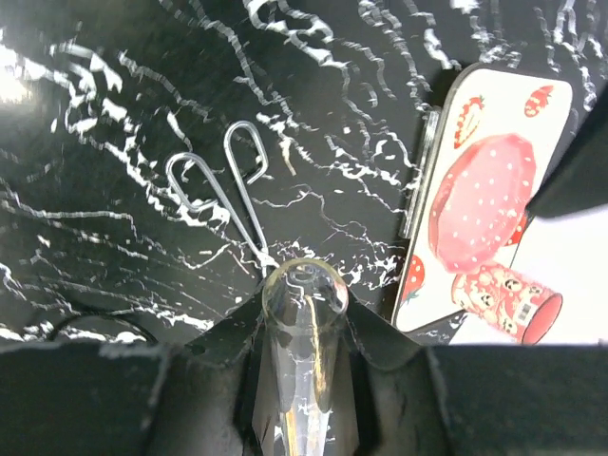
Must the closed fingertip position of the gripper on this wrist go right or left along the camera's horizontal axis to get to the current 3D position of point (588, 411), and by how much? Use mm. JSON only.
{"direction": "right", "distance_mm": 25}

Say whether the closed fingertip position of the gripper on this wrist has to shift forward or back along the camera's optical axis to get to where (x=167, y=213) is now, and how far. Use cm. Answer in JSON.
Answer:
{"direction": "forward", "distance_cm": 13.5}

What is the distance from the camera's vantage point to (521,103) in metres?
0.460

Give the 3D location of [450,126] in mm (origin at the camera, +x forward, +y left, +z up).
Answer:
(404, -156, 115)

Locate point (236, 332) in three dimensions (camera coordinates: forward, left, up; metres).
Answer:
(0.086, 0.016, -0.023)

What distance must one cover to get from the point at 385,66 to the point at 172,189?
0.713 ft

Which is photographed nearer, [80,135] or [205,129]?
[80,135]

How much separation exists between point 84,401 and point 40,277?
27.9 cm

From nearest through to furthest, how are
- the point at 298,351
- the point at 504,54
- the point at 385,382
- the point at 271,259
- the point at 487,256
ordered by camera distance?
the point at 385,382, the point at 298,351, the point at 271,259, the point at 504,54, the point at 487,256

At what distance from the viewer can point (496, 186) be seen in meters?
0.492

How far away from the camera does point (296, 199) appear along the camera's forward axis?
345 mm

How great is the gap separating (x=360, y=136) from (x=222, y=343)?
307 millimetres

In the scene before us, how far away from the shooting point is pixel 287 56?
0.285 meters

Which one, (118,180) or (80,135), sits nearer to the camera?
(80,135)

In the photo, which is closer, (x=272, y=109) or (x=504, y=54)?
(x=272, y=109)

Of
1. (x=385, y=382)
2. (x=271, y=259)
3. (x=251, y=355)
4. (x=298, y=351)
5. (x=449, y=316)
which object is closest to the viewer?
(x=385, y=382)

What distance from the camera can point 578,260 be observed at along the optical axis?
0.585 meters

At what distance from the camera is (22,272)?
0.247 metres

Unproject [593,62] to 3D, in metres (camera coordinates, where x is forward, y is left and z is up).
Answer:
(0.524, -0.407, 0.242)

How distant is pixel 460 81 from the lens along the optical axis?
1.225 ft

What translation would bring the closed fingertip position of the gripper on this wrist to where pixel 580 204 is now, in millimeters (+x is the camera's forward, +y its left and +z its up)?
(32, -136, 33)

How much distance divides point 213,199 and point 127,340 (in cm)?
14.0

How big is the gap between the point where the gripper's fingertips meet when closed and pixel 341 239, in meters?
0.252

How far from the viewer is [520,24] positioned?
41.1 centimetres

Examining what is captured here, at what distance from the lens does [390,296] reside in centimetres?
49.1

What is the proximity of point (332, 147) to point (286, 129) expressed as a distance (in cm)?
5.2
